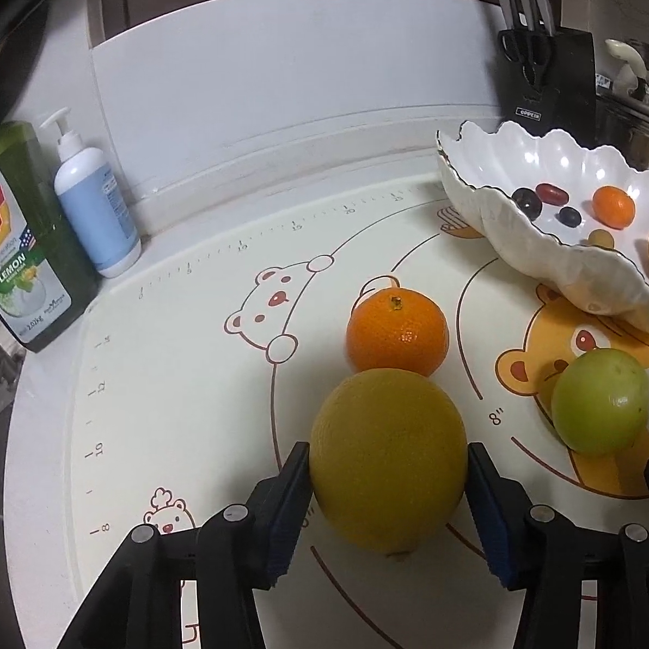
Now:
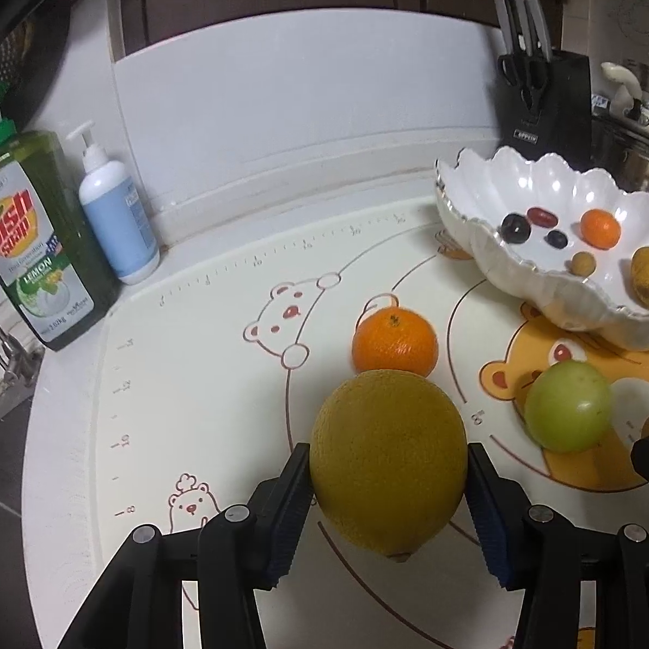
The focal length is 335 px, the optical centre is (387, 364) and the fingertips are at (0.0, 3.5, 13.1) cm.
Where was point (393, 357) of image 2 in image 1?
[395, 347]
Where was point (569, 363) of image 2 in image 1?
[599, 352]
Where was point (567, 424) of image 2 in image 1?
[601, 423]
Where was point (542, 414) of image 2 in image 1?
[573, 412]
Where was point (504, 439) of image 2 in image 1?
[527, 440]
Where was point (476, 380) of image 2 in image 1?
[492, 372]
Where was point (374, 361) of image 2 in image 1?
[373, 351]
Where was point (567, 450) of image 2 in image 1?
[600, 453]
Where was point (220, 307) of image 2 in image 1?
[201, 297]
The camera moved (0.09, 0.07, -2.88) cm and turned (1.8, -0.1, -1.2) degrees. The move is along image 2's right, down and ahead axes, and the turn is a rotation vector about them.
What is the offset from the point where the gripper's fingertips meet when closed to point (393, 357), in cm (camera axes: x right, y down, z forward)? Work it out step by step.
Match in image 1: (395, 347)
Lens distortion: small
With the camera's turn undone = (395, 347) rotated by (-1.8, 0.1, 1.2) degrees = (396, 358)
Disparity in x = 396 − 393 = 3 px, too small to triangulate
Depth ≈ 16.8 cm
Right of the camera = (x − centre x) × depth ÷ focal length = (393 − 387) × 16.8 ÷ 335 = 0.3 cm
Down from the camera = (y − centre y) × depth ÷ focal length = (357 − 364) × 16.8 ÷ 335 = -0.4 cm
Offset = (right, down, depth) − fingertips = (0.3, -0.4, 16.8) − (0.0, 3.5, 13.1) = (0.3, -3.9, 3.7) cm
Between the fingers? no
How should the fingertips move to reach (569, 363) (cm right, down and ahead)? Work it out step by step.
Match in image 1: (599, 352)
Lens distortion: too large to triangulate
Depth ≈ 14.9 cm
Right of the camera ≈ 9.0 cm
Down from the camera ≈ -0.1 cm
Offset = (right, down, depth) − fingertips = (9.0, -0.1, 14.9) − (0.0, 3.5, 13.1) = (9.0, -3.6, 1.8) cm
Between the fingers? no
